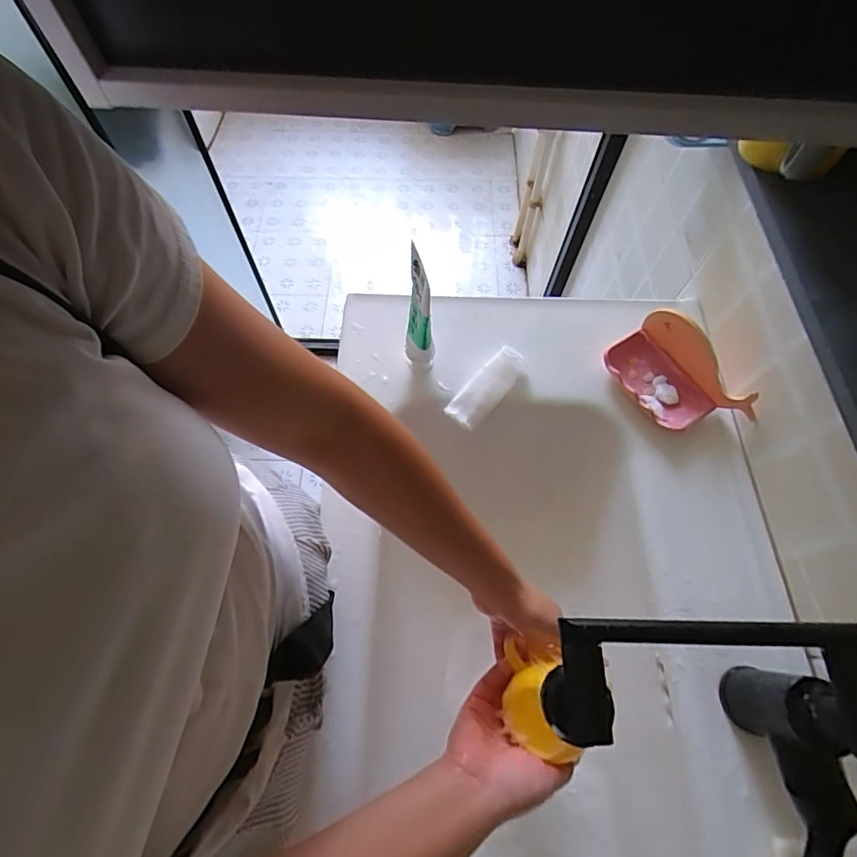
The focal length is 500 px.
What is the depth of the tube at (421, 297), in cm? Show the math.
Endpoints: (416, 246), (415, 367)
Physical span ≈ 13.2 cm
Span in pixels = sqrt((416 - 415)^2 + (367 - 246)^2) = 121 px
Depth = focal length * physical span / span in pixels = 500 * 13.2 / 121 = 54.5 cm
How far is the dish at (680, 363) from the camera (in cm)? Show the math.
Endpoints: (657, 309), (753, 421)
Physical span ≈ 16.9 cm
Span in pixels = sqrt((753 - 657)^2 + (421 - 309)^2) = 148 px
Depth = focal length * physical span / span in pixels = 500 * 16.9 / 148 = 57.1 cm
